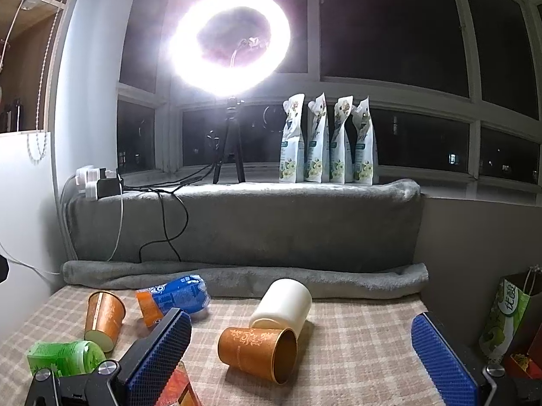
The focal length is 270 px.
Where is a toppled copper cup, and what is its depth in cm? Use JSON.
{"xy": [104, 307], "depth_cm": 32.3}
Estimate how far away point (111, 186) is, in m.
0.487
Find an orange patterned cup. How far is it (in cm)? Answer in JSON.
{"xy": [263, 352], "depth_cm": 27.4}
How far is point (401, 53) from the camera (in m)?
1.035
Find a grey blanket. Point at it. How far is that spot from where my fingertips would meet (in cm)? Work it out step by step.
Where the fingertips would meet: at (301, 311), depth: about 12.9 cm
Grey blanket: at (249, 282), depth: about 48.6 cm
Forward = object depth - fingertip depth = 48.6 - 12.9 = 35.7 cm
Right of the fingertips: about -9.5 cm
Down from the fingertips: about 4.7 cm
Straight-line distance = sqrt(forward^2 + right^2 + down^2) = sqrt(35.7^2 + (-9.5)^2 + 4.7^2) = 37.2 cm
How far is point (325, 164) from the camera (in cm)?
63.8
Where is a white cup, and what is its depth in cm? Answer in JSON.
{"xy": [284, 305], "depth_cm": 35.1}
